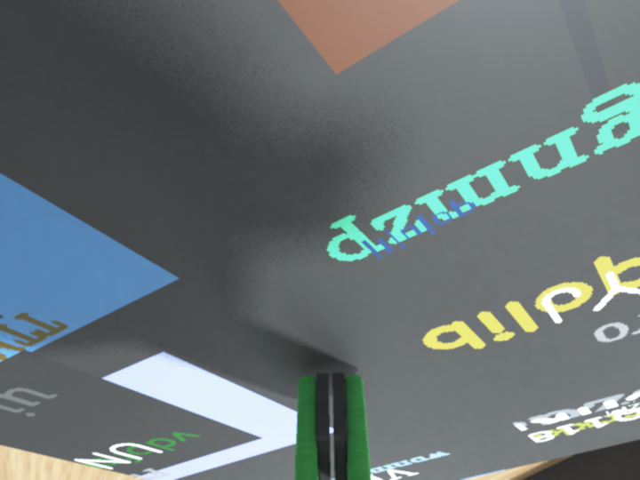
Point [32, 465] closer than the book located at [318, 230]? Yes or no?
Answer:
no
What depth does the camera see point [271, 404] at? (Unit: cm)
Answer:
12.0 cm
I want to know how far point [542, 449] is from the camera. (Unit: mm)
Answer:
162 mm
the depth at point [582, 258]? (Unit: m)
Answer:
0.083 m
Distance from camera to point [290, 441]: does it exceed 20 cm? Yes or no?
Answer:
no
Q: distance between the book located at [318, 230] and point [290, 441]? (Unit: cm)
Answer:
8.5 cm
